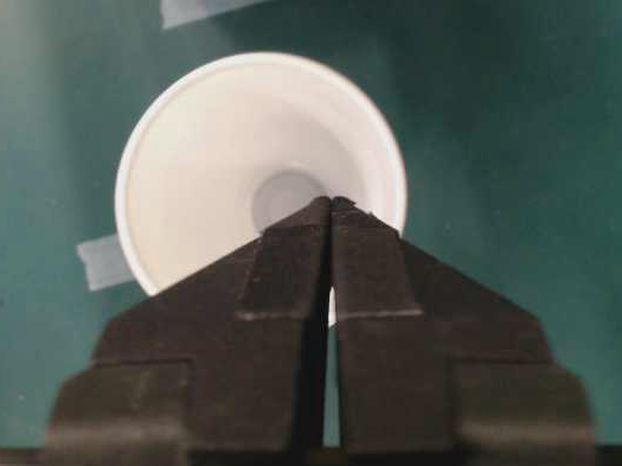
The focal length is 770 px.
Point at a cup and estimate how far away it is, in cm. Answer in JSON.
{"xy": [224, 158], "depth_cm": 25.5}
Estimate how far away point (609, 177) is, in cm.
27.8
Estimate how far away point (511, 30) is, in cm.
28.3
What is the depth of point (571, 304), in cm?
27.6
